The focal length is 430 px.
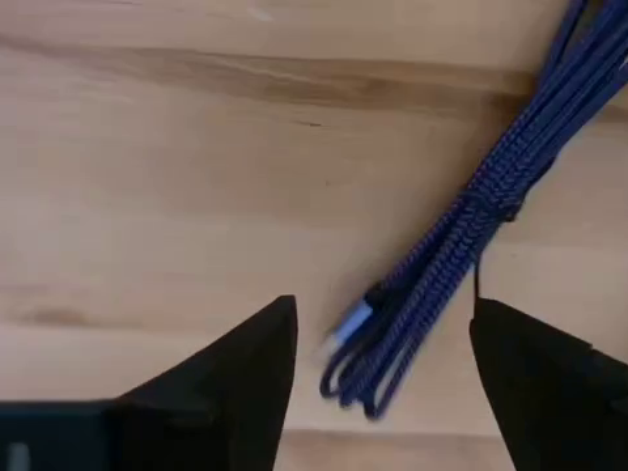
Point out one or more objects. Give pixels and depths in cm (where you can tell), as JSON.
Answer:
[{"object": "braided purple cable", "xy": [483, 228]}, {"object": "wood table", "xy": [131, 157], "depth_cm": 13.1}]

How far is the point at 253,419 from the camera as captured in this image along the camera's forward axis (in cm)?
7.1

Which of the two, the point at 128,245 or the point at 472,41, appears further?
the point at 128,245

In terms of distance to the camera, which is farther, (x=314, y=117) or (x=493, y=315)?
(x=314, y=117)

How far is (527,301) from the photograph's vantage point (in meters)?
0.148

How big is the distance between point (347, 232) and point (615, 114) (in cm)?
8.9

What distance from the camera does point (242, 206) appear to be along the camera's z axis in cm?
13.6

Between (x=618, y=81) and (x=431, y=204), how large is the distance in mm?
62

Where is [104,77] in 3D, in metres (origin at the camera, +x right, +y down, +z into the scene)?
(-0.057, -0.043, 0.121)

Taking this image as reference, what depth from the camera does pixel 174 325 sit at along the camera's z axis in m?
0.156

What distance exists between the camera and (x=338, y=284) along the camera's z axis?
0.483ft

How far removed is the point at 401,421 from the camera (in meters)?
0.174

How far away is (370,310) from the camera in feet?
0.451

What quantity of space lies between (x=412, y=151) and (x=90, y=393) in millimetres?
152

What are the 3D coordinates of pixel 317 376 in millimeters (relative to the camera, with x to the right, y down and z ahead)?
(2, 55, 165)

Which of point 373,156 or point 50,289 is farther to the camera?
point 50,289

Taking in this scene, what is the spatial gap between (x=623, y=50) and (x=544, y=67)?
20mm

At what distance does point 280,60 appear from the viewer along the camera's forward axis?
11.7 centimetres
